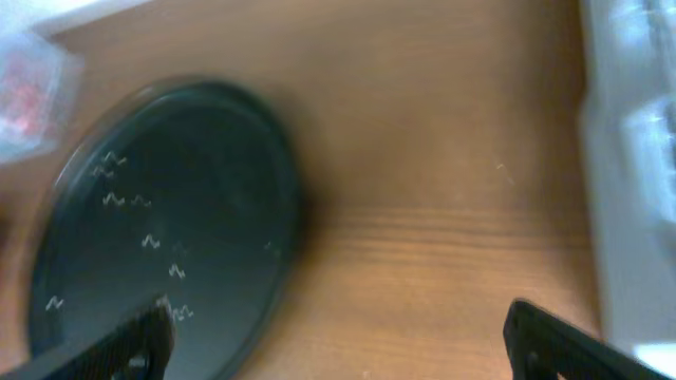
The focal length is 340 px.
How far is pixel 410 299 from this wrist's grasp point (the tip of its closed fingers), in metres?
0.176

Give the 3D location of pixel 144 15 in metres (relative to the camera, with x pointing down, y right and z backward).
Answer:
(-0.274, -0.301, -0.535)

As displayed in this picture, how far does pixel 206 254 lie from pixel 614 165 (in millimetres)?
328

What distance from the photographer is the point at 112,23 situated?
0.565m

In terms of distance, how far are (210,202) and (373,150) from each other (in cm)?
17.6

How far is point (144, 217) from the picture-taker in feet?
1.254

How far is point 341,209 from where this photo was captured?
0.299m

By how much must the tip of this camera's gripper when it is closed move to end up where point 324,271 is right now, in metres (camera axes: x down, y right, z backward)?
(0.034, -0.008, -0.192)

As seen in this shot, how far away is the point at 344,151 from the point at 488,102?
12.8cm

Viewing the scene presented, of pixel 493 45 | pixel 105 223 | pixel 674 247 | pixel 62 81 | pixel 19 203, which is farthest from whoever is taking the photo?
pixel 62 81

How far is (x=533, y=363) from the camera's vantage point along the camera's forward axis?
0.082 m

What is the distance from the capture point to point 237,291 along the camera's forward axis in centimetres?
30.7

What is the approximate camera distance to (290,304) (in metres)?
0.288

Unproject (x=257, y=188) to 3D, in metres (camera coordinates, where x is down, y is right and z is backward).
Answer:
(0.000, -0.076, -0.338)

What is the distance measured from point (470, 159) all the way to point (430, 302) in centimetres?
11.5

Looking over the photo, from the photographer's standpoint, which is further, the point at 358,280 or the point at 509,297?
the point at 358,280

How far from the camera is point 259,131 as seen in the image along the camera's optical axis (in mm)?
358

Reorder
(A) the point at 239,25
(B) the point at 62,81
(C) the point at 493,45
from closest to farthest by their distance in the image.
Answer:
(C) the point at 493,45 < (A) the point at 239,25 < (B) the point at 62,81

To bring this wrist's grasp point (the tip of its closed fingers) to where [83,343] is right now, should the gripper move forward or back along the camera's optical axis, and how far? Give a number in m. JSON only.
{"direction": "back", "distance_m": 0.030}

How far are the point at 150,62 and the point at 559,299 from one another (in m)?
0.547

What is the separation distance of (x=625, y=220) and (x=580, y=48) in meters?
0.157

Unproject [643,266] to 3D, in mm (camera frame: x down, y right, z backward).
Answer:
(39, 154, -169)

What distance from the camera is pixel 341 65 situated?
0.353 metres

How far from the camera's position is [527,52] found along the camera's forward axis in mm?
284

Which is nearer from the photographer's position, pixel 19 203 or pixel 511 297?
pixel 511 297

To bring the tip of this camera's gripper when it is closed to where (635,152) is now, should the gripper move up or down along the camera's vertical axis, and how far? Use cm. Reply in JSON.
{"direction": "up", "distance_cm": 5.4}

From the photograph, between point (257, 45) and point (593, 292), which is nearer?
point (593, 292)
